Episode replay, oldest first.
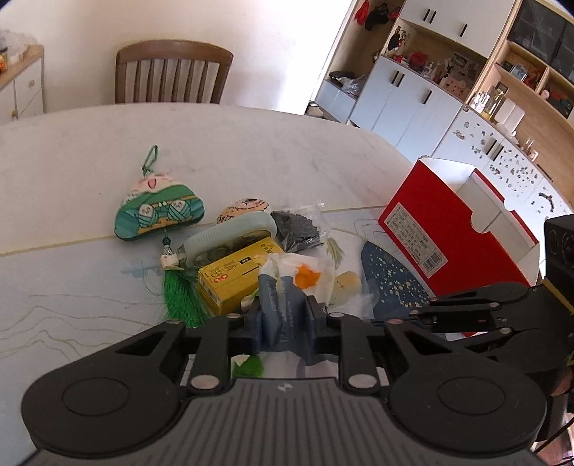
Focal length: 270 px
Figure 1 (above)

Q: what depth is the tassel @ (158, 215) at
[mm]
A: 204 millimeters
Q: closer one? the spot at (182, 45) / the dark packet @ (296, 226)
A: The dark packet @ (296, 226)
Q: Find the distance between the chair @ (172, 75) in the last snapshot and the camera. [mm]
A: 845 millimeters
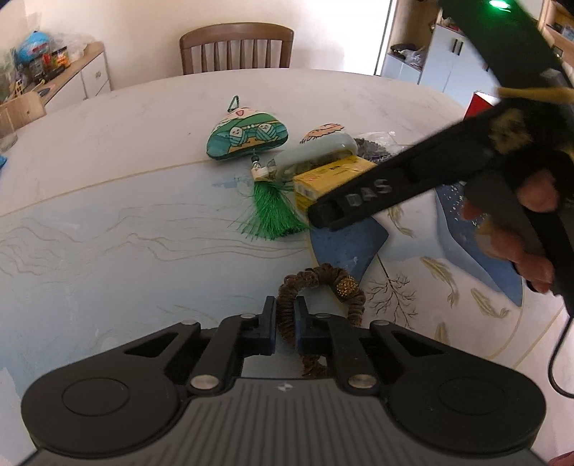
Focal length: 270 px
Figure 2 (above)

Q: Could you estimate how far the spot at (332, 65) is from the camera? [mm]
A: 1109 millimeters
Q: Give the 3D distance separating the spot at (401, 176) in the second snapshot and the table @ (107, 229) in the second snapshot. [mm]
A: 225 millimeters
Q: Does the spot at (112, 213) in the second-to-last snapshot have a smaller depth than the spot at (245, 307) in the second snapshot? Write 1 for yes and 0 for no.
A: 0
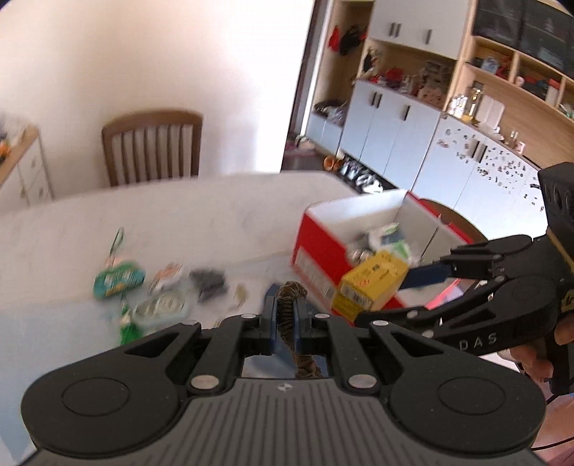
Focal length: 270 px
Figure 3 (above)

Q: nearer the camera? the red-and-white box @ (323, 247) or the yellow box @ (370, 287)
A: The yellow box
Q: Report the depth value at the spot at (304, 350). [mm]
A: 96 millimeters
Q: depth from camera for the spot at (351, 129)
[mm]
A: 2551 millimeters
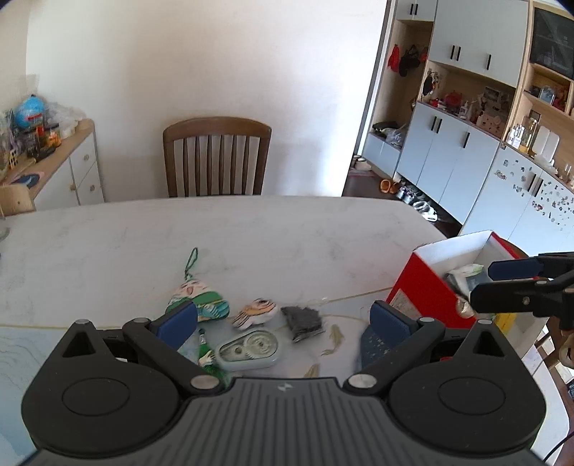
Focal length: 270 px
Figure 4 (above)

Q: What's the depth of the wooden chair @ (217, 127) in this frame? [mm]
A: 1010 millimeters
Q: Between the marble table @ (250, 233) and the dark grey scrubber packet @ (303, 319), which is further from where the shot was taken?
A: The marble table
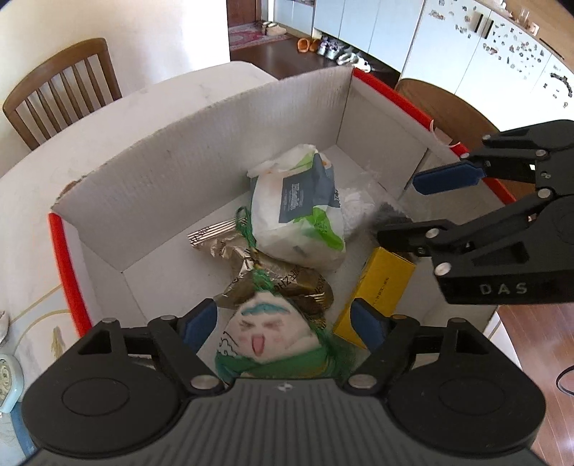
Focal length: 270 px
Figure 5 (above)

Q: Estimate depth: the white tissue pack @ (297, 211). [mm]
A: 192 millimeters
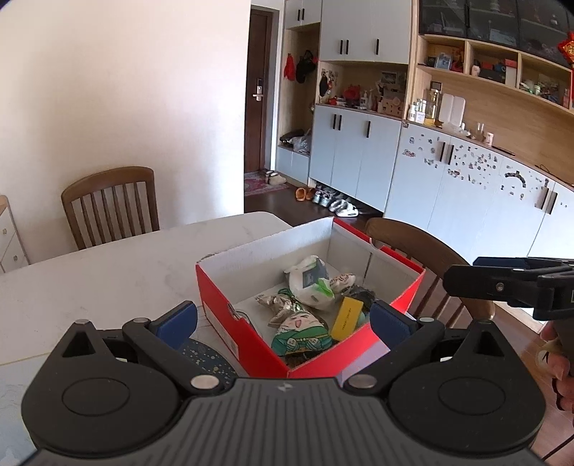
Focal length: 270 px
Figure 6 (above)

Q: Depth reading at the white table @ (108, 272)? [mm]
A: 480 millimeters
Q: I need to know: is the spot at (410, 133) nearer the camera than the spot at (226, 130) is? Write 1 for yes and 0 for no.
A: 0
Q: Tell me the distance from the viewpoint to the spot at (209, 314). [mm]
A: 388 millimeters
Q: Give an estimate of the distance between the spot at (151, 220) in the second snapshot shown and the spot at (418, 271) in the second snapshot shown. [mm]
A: 226 millimeters
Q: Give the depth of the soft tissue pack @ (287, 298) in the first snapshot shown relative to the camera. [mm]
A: 134 millimeters
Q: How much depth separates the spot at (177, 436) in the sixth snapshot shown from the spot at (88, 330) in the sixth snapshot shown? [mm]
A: 36 millimeters
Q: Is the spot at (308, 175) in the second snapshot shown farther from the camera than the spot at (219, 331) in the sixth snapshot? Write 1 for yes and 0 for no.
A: 0
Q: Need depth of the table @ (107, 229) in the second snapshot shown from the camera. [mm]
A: 198 millimeters
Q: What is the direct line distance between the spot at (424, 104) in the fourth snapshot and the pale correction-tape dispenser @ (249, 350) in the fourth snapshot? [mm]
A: 2678 millimeters
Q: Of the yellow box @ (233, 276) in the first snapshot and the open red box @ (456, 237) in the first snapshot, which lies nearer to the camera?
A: The yellow box
